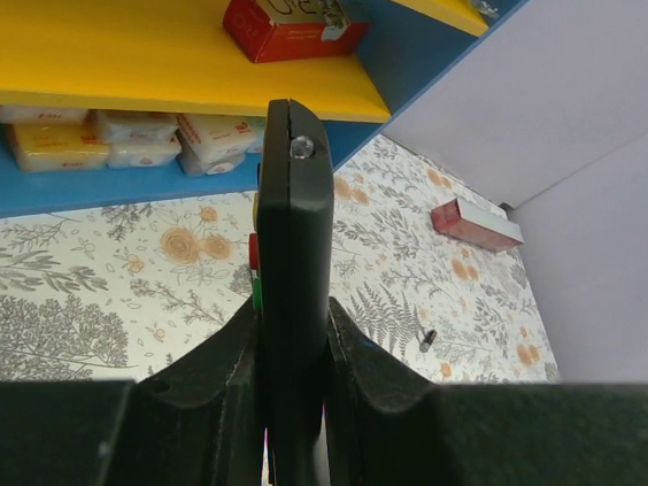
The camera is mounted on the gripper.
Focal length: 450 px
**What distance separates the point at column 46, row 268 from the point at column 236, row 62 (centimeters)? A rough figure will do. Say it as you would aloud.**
twenty-three centimetres

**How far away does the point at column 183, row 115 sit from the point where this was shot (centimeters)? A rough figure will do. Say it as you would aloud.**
forty-three centimetres

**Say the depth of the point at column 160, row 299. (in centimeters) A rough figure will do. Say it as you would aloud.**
thirty-nine centimetres

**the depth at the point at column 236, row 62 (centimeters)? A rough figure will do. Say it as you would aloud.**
thirty-nine centimetres

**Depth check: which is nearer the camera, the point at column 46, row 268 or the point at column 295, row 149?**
the point at column 295, row 149

